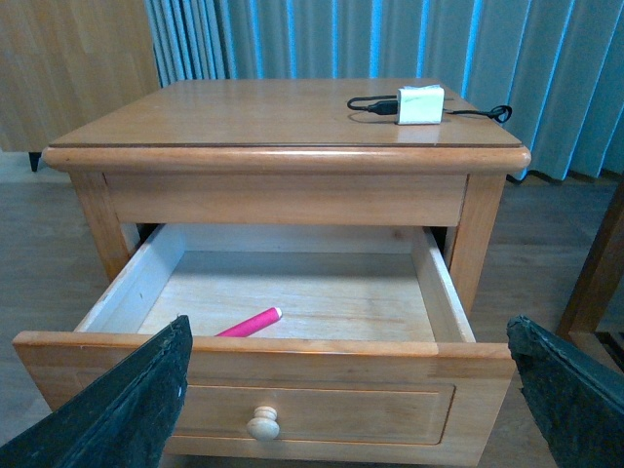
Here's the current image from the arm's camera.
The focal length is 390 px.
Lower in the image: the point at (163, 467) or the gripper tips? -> The point at (163, 467)
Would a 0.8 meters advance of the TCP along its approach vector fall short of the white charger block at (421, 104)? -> No
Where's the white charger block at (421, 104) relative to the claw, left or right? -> right
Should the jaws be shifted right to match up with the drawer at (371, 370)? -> Yes
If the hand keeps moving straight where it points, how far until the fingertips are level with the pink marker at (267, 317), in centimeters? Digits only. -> 26.1
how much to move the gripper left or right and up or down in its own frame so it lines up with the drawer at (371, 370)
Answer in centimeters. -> 3.5 right, then 15.6 down
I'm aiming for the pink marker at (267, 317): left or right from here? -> left
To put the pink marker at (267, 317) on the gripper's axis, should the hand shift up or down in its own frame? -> down
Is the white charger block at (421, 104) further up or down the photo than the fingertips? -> Up
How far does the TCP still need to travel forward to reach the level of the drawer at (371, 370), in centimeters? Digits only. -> 12.3
